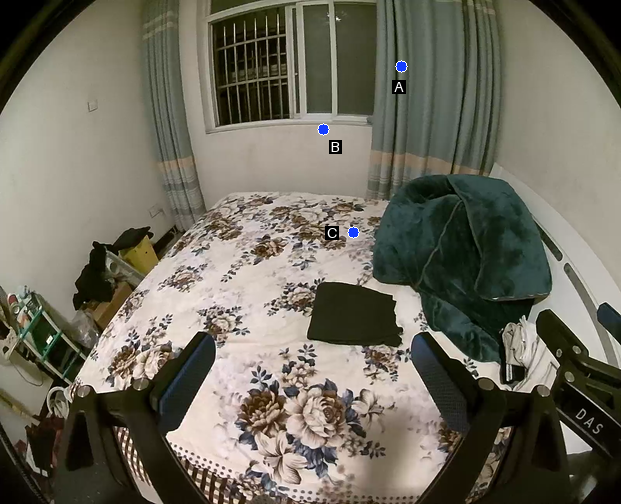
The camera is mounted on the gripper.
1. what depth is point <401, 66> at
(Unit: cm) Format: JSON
{"value_cm": 104.4}
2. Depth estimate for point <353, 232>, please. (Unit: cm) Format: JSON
{"value_cm": 122.3}
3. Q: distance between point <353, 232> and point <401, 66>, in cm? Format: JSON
{"value_cm": 114.7}
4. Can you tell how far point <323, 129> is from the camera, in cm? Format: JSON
{"value_cm": 148.7}
